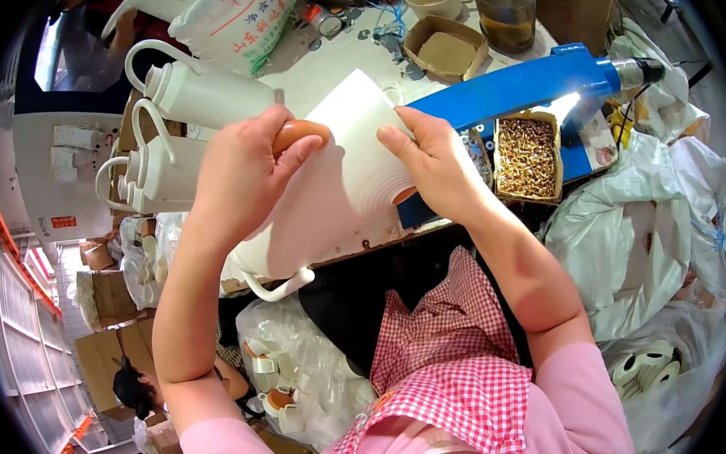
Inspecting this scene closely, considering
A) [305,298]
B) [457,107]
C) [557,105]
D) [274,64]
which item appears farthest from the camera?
[274,64]

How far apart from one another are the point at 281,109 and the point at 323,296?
42.1 centimetres

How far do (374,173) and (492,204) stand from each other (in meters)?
0.12

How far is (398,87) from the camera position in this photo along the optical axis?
0.45 m

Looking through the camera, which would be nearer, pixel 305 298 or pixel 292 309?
pixel 305 298

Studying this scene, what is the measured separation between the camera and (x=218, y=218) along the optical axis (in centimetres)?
17.3

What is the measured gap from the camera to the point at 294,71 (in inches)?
22.58

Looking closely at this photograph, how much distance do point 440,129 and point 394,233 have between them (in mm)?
281

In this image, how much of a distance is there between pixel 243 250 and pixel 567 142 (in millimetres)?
515

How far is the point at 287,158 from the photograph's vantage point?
0.20 metres

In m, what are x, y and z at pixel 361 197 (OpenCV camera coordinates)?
(-0.001, -0.032, 0.272)

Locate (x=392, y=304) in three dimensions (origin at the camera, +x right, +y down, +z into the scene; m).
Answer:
(0.070, 0.179, 0.573)

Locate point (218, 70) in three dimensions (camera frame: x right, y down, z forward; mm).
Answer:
(-341, -374, 449)

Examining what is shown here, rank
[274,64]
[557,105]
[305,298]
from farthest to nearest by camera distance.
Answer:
[274,64]
[305,298]
[557,105]

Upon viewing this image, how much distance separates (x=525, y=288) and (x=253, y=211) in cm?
28.4

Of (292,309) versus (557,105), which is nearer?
(557,105)

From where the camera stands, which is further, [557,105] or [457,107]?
[557,105]

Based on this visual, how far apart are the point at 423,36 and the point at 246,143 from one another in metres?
0.42

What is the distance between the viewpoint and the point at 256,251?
0.32 metres

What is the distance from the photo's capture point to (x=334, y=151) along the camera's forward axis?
0.793ft

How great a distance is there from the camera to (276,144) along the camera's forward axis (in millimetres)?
194

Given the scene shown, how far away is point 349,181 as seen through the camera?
0.26 m

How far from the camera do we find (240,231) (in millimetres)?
189
